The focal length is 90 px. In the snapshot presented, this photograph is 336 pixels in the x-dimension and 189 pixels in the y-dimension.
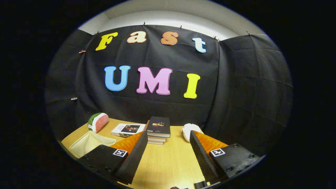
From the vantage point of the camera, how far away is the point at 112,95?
82.2 cm

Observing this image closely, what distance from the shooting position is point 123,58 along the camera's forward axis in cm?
77.0

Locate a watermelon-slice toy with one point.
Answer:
[98,122]

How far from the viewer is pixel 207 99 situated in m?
1.01

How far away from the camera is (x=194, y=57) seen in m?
0.89

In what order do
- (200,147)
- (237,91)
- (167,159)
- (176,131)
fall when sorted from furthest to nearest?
(237,91), (176,131), (167,159), (200,147)

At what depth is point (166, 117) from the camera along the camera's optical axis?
2.438 feet

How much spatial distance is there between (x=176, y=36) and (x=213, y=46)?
1.758 ft

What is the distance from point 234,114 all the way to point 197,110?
0.47 m

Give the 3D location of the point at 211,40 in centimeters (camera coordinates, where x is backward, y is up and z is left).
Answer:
(-87.7, 97.5, -60.5)

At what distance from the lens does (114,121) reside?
72.5cm

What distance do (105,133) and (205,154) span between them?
76.1 cm

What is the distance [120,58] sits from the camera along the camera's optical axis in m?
0.76

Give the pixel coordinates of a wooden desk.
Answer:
[168,162]

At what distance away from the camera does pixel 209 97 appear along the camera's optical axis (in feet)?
3.31

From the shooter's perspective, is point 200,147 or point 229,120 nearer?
point 200,147

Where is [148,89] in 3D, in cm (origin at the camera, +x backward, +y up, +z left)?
(-87.7, 10.4, 22.6)

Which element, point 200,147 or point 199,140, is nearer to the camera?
point 200,147

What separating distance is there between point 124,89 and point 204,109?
98.3 centimetres
